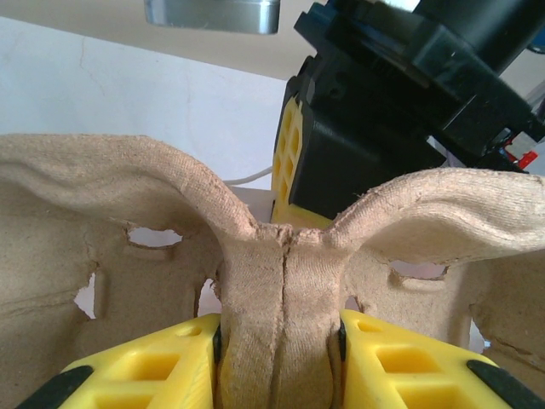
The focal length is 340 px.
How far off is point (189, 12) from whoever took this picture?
0.093 metres.
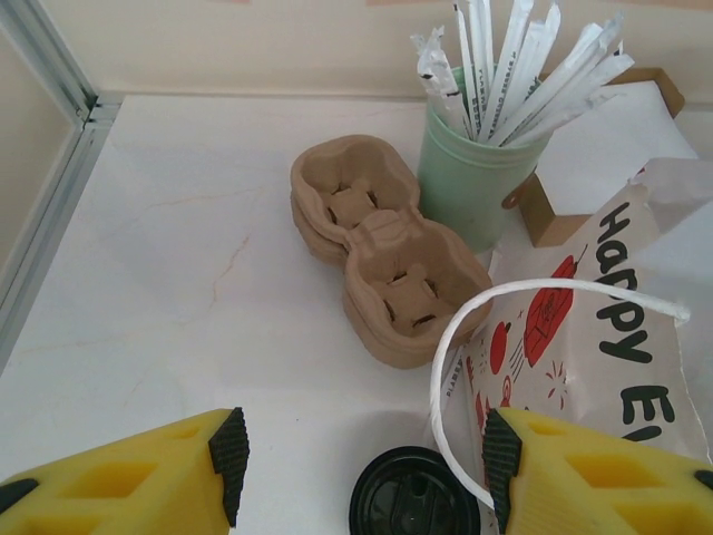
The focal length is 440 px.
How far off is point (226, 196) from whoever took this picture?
0.503 metres.
